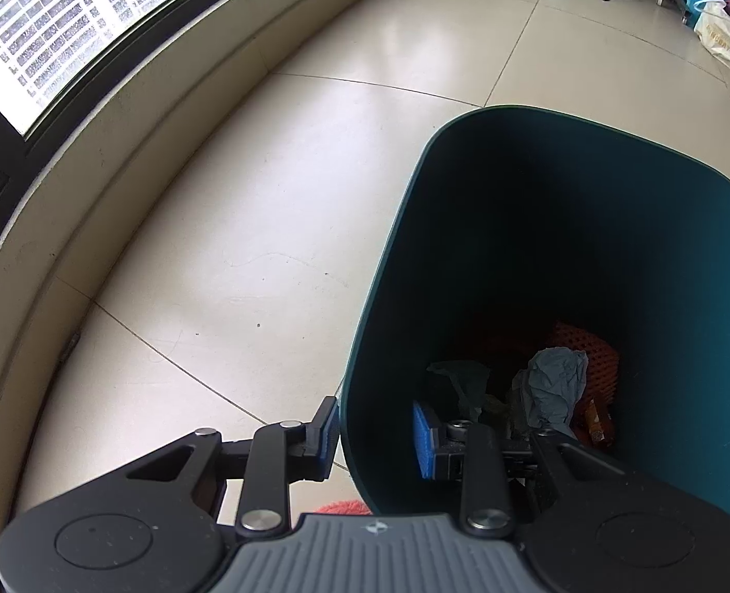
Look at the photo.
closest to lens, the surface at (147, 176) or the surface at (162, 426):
The surface at (162, 426).
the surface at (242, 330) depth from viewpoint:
481 mm.
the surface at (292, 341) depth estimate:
464 mm.
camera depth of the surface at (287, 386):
441 mm.
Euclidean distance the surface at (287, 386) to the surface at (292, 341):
56 mm.
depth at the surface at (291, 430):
99 mm.
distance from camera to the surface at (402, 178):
546 mm.
